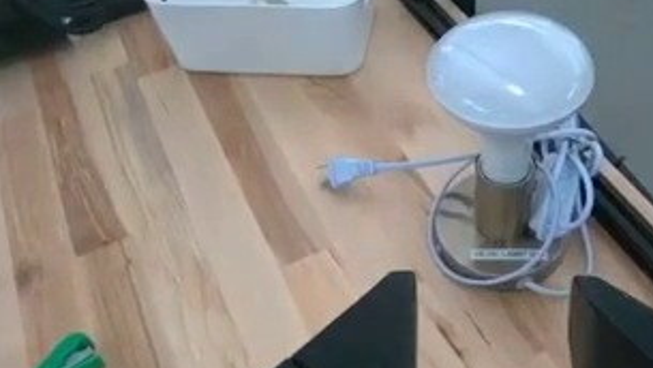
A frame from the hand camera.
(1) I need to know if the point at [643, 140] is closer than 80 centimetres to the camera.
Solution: no
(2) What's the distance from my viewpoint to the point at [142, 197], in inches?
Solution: about 23.1 inches
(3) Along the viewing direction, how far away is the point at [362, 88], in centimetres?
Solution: about 63.8 centimetres
